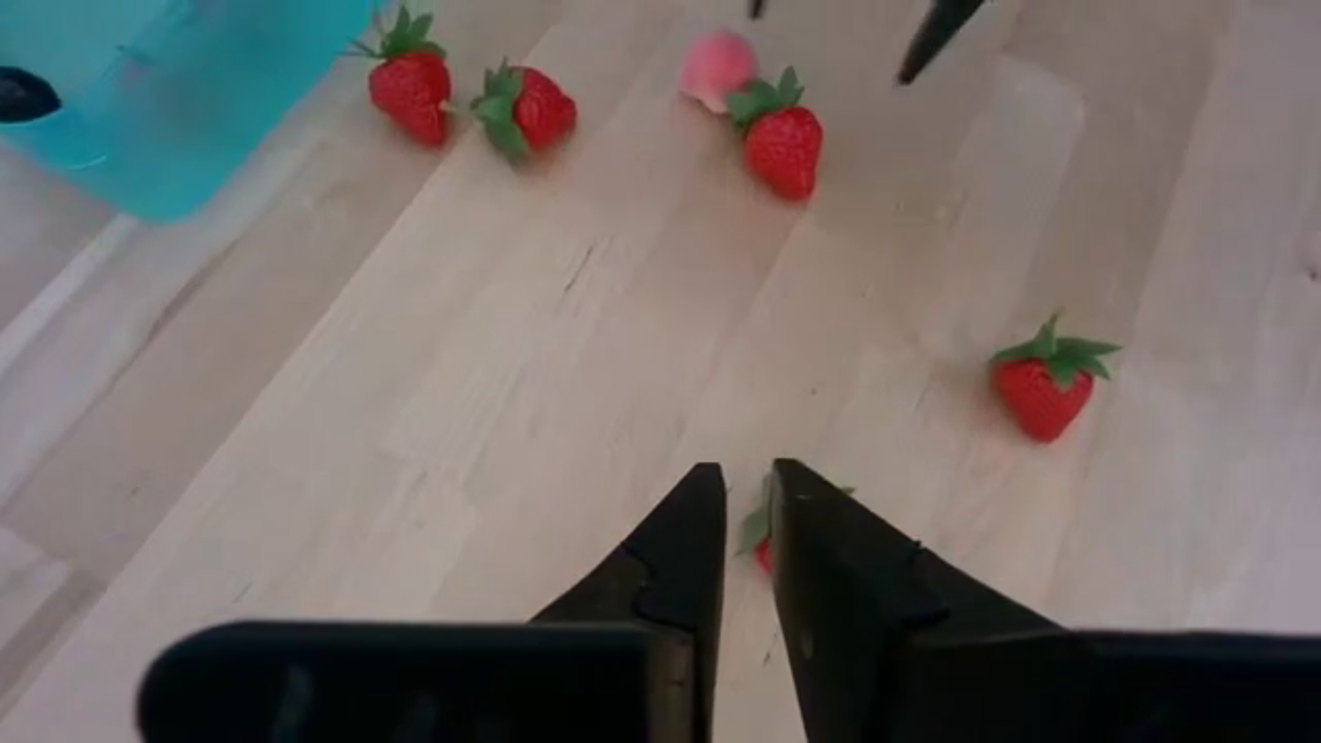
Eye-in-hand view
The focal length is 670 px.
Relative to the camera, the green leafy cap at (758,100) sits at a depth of 27 cm.
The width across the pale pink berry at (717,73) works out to 3 cm.
